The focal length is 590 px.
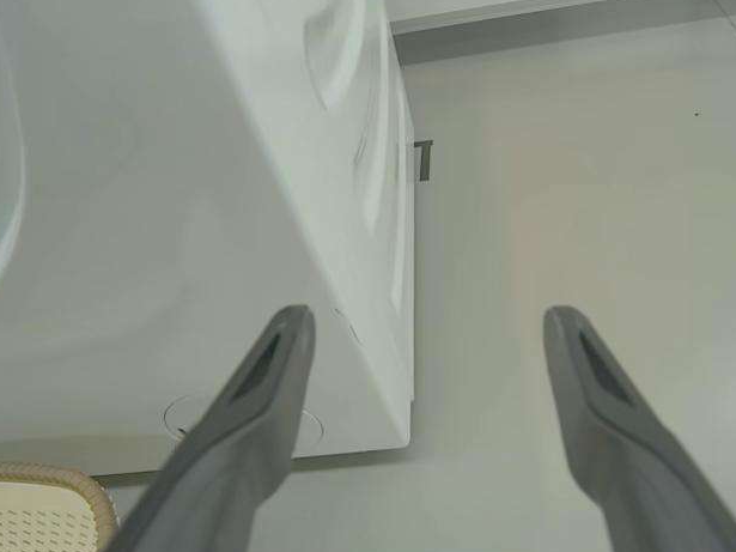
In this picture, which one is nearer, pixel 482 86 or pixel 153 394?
pixel 153 394

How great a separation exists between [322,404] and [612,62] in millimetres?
638

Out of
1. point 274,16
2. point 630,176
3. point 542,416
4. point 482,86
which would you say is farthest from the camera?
point 482,86

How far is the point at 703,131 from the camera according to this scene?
2.086 ft

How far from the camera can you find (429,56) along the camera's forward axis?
90.0 centimetres

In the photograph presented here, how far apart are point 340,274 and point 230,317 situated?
6.3 cm

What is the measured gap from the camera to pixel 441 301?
558mm

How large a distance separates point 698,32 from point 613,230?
15.52 inches

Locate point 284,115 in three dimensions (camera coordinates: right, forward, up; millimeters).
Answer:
(-36, 258, 68)

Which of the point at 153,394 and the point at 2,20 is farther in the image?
the point at 153,394

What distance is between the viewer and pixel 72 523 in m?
0.38

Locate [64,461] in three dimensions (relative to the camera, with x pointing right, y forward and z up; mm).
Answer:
(-228, 443, -139)

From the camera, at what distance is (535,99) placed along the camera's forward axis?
0.75 m

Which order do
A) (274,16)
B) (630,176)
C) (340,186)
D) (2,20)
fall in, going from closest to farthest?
(2,20) < (274,16) < (340,186) < (630,176)

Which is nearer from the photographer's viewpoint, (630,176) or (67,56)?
(67,56)

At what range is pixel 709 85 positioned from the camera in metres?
0.69

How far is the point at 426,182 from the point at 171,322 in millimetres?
429

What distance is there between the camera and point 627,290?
51.3cm

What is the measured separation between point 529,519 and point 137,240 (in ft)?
1.01

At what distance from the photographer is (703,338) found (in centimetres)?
46.0

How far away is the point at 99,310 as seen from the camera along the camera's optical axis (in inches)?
12.26

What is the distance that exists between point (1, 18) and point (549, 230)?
49.1cm

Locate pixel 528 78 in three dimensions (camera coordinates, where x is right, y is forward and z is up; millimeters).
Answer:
(212, 790, 262)
